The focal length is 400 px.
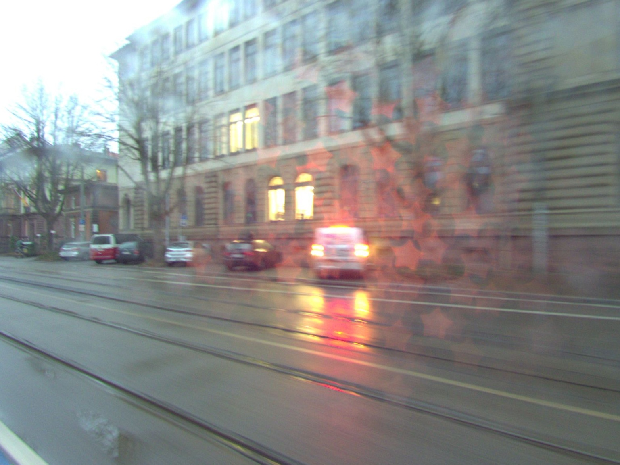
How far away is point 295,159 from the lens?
24486 mm

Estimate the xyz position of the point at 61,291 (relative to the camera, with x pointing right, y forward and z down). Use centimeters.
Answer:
(-811, 1274, 188)

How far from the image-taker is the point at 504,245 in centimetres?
1733

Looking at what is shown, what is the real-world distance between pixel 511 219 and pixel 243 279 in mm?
11709

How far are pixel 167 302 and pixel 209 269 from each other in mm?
14478

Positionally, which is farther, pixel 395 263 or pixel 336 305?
pixel 395 263

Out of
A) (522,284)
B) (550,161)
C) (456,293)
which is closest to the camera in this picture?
(456,293)

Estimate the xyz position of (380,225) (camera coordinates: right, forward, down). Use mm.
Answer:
(3637, 20968, -362)

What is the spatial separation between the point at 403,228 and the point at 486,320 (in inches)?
216

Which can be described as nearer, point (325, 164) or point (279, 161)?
point (325, 164)

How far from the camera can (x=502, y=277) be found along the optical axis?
16547mm

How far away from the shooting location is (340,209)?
2281 centimetres

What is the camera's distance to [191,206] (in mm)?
30745

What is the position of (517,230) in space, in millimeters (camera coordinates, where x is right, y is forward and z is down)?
(8461, 16914, -74)

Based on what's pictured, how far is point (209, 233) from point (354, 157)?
12.8 metres

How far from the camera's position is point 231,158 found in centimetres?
2808

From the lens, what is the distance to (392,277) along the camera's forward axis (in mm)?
16910

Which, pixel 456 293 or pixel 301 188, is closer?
pixel 456 293

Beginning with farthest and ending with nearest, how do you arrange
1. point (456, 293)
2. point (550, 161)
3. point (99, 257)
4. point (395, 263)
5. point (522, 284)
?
1. point (99, 257)
2. point (395, 263)
3. point (550, 161)
4. point (522, 284)
5. point (456, 293)

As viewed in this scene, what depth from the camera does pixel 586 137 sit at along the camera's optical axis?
15591 millimetres

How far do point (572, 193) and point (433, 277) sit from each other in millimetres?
7186

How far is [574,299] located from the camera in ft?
35.6

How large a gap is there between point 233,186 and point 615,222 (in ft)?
68.7
